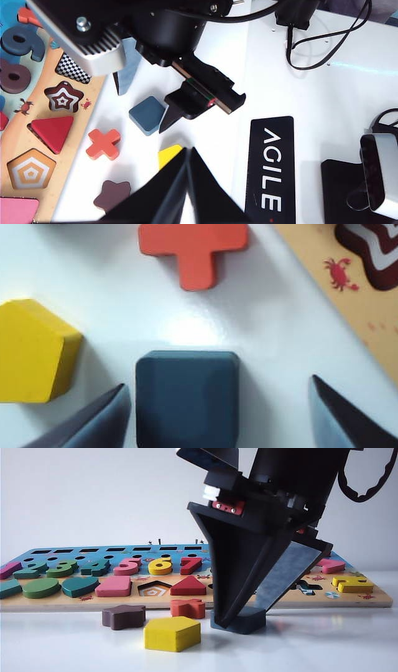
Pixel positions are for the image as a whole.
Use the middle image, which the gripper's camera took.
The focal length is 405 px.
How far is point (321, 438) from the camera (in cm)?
10.8
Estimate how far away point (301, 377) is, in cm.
14.9
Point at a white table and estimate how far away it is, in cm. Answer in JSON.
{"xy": [246, 330], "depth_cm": 14.9}
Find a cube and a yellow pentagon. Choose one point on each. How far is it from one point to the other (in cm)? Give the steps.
Cube: pixel (187, 403), depth ≈ 14.0 cm
Yellow pentagon: pixel (22, 350), depth ≈ 14.3 cm
Gap across the image ≈ 6.1 cm
Depth gap = 14.3 - 14.0 = 0.3 cm
Distance = sqrt(gap across the image^2 + depth gap^2) = sqrt(6.1^2 + 0.3^2) = 6.1 cm
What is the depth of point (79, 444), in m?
0.086
